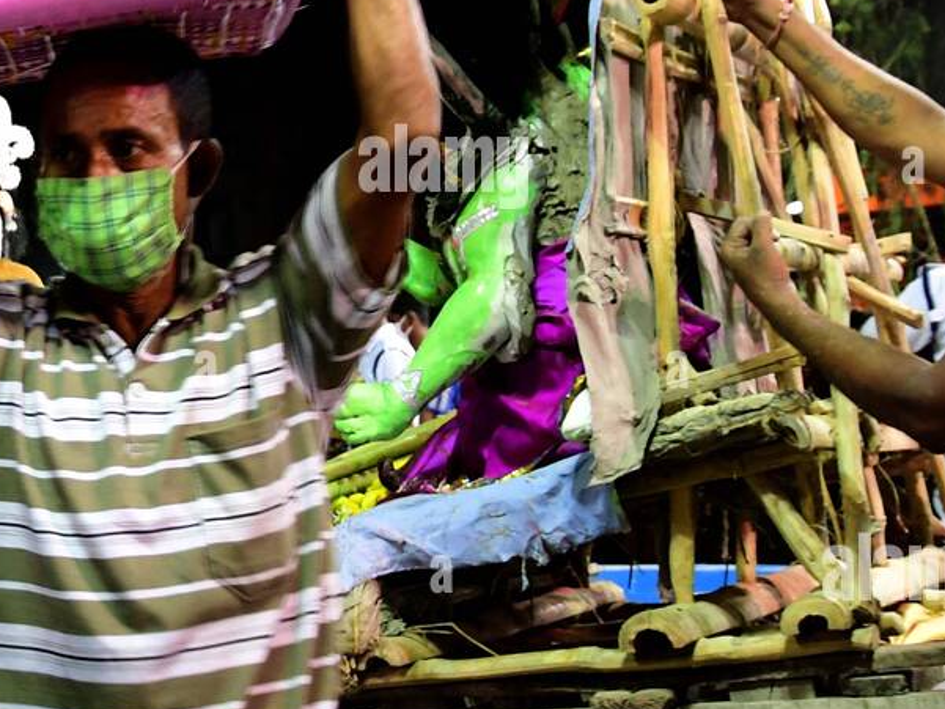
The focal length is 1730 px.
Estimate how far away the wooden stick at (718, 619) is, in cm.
275.6
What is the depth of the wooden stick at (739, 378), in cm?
279.5
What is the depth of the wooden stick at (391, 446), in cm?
340.0
